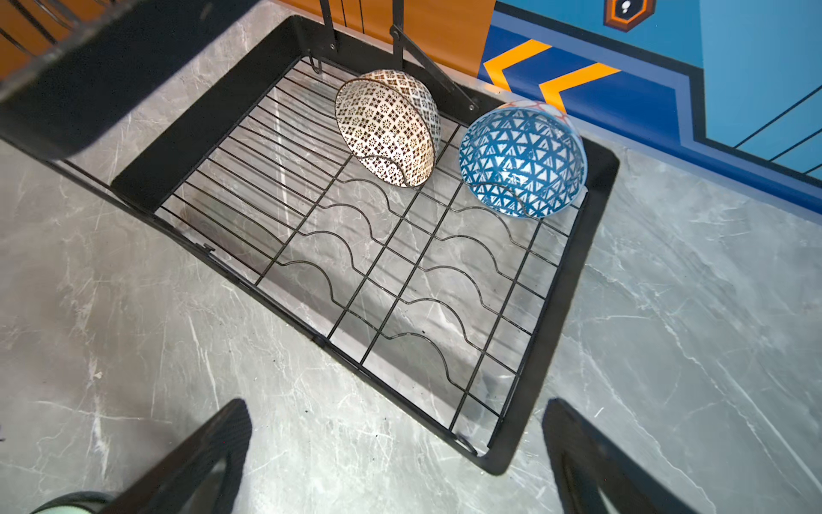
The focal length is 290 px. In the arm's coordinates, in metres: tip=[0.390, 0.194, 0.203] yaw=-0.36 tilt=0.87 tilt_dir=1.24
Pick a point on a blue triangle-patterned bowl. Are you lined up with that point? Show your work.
Blue triangle-patterned bowl: pixel (523, 163)
Spot straight below the gripper: (404, 391)
Offset right in the picture ~ 0.121 m
Offset up in the picture ~ 0.193 m
Picture right, in the arm's axes = (cos(yaw), sin(yaw)) = (cos(-0.36), sin(-0.36)) = (0.936, -0.352)
Picture up, in the arm's axes = (-sin(yaw), cos(yaw)) = (0.352, 0.936)
Move = offset right * picture right + offset up * picture up = 0.121 * (0.936, -0.352) + 0.193 * (0.352, 0.936) = (0.181, 0.138) m
New position = tip + move = (0.390, 0.194) + (0.181, 0.138) = (0.571, 0.332) m
Distance to move = sqrt(0.181**2 + 0.138**2) = 0.228 m
Lined up (within 0.02 m)? 0.228 >= 0.02, so no
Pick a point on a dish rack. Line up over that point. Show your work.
Dish rack: pixel (426, 288)
Spot straight below the gripper: (404, 391)
Offset right in the picture ~ 0.024 m
Offset up in the picture ~ 0.091 m
Picture right, in the arm's axes = (cos(yaw), sin(yaw)) = (cos(-0.36), sin(-0.36)) = (0.936, -0.352)
Picture up, in the arm's axes = (-sin(yaw), cos(yaw)) = (0.352, 0.936)
Move = offset right * picture right + offset up * picture up = 0.024 * (0.936, -0.352) + 0.091 * (0.352, 0.936) = (0.054, 0.077) m
New position = tip + move = (0.390, 0.194) + (0.054, 0.077) = (0.444, 0.271) m
Distance to move = sqrt(0.054**2 + 0.077**2) = 0.094 m
Lined up to begin with (within 0.02 m)? 0.094 >= 0.02, so no
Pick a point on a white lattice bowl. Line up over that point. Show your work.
White lattice bowl: pixel (383, 104)
Spot straight below the gripper: (404, 391)
Offset right in the picture ~ -0.018 m
Offset up in the picture ~ 0.270 m
Picture right, in the arm's axes = (cos(yaw), sin(yaw)) = (cos(-0.36), sin(-0.36)) = (0.936, -0.352)
Picture up, in the arm's axes = (-sin(yaw), cos(yaw)) = (0.352, 0.936)
Move = offset right * picture right + offset up * picture up = -0.018 * (0.936, -0.352) + 0.270 * (0.352, 0.936) = (0.078, 0.259) m
New position = tip + move = (0.390, 0.194) + (0.078, 0.259) = (0.468, 0.453) m
Distance to move = sqrt(0.078**2 + 0.259**2) = 0.270 m
Lined up to begin with (within 0.02 m)? 0.270 >= 0.02, so no
